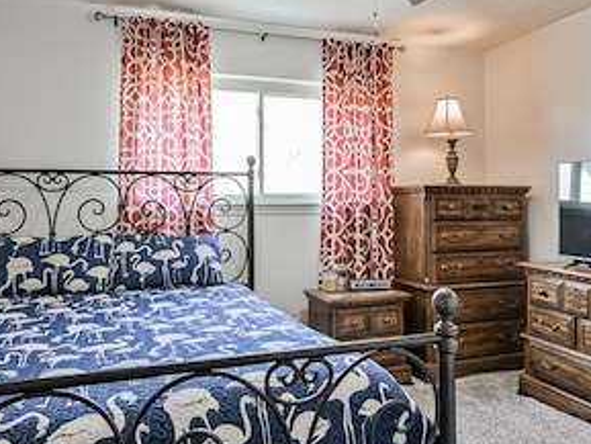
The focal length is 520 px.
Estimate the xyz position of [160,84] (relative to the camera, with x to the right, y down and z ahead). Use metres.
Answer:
(-0.90, -0.93, 3.44)

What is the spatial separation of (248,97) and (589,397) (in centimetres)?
288

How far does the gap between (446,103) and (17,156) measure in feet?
10.00

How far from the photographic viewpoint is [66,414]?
1.29 meters

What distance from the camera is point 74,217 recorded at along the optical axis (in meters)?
3.39

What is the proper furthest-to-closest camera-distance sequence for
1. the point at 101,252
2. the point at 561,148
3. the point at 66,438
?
the point at 561,148, the point at 101,252, the point at 66,438

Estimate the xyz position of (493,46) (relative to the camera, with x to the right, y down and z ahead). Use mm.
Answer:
(1671, -1488, 4252)

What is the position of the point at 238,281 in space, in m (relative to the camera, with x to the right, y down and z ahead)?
(-0.40, 0.41, 3.76)

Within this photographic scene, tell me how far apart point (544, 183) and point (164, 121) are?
2.81 metres

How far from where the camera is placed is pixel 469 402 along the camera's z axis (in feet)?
10.7

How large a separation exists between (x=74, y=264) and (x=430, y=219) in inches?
91.5

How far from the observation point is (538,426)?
2.93m

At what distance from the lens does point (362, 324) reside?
362cm

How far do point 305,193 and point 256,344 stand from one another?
2.18m

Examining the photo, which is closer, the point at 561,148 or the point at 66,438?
the point at 66,438

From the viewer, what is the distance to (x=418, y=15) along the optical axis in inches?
138

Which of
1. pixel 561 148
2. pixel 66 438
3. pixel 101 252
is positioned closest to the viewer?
pixel 66 438

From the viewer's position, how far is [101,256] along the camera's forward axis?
2940 millimetres

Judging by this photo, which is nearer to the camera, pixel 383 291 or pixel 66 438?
pixel 66 438

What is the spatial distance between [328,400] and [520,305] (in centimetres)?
296

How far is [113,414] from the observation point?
1.29m

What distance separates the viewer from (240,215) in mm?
3724
